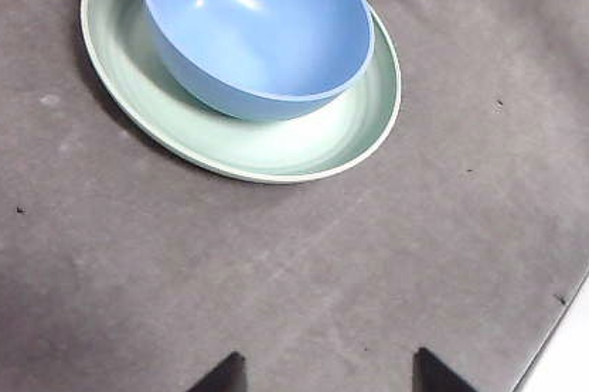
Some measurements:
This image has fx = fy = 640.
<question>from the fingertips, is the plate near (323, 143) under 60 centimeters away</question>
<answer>yes</answer>
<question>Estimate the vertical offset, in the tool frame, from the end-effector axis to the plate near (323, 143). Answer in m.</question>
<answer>down: 0.028 meters</answer>
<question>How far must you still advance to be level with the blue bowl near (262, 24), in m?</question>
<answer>0.340 meters</answer>
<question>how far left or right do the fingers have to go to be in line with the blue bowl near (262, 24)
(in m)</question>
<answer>left: 0.047 meters</answer>
